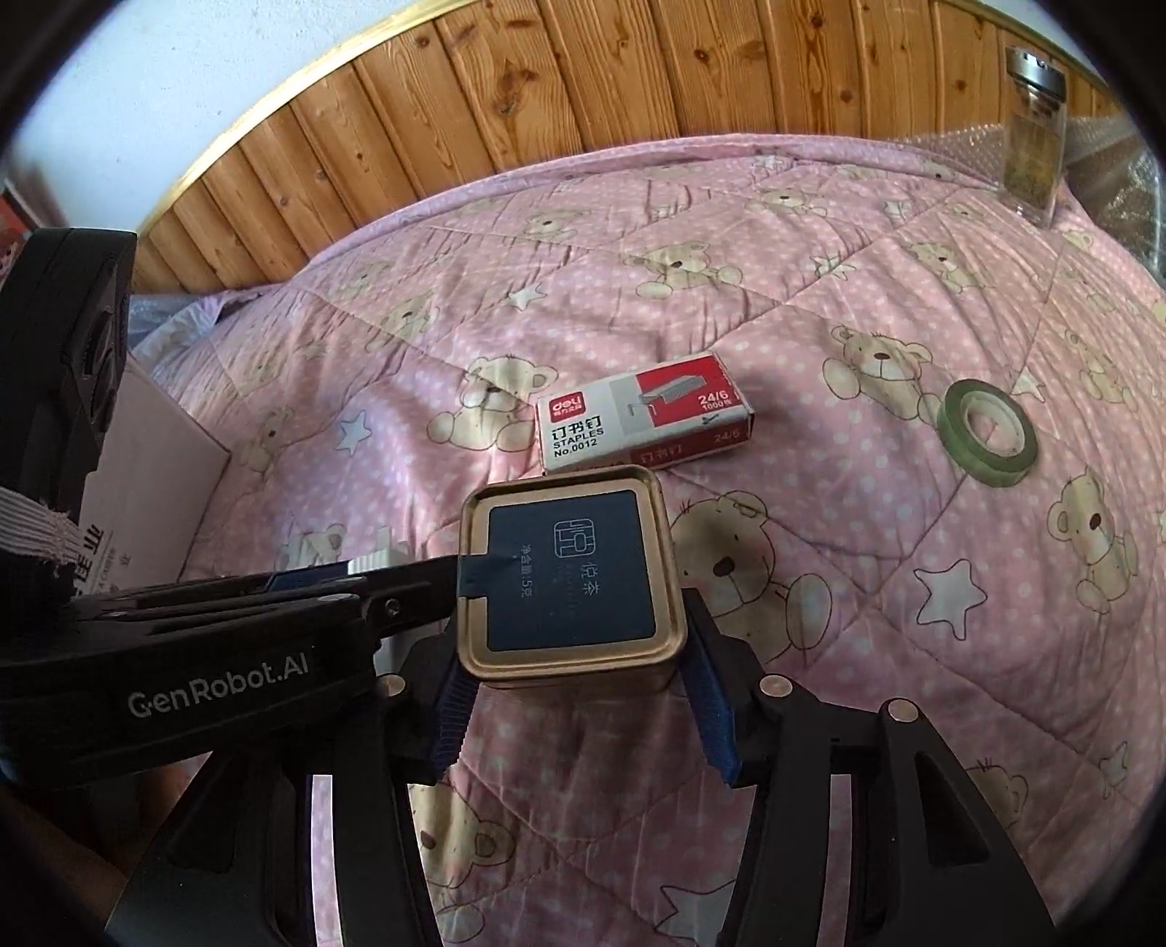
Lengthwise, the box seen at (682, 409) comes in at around 70 millimeters.
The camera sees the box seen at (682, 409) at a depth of 142 millimeters.
